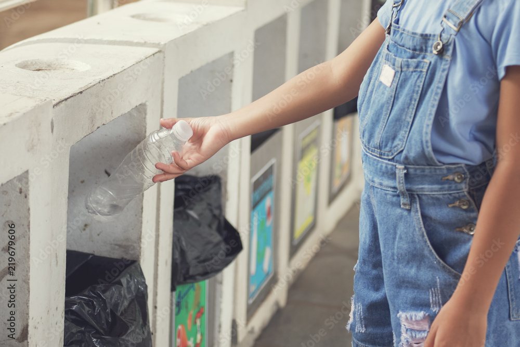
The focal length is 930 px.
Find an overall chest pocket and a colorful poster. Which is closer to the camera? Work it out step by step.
Overall chest pocket: pixel (390, 102), depth ≈ 148.8 cm
Colorful poster: pixel (261, 229), depth ≈ 274.8 cm
Compare the depths: 148.8 < 274.8
Closer: overall chest pocket
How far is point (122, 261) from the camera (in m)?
1.817
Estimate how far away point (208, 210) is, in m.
2.132
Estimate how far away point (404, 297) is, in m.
1.520
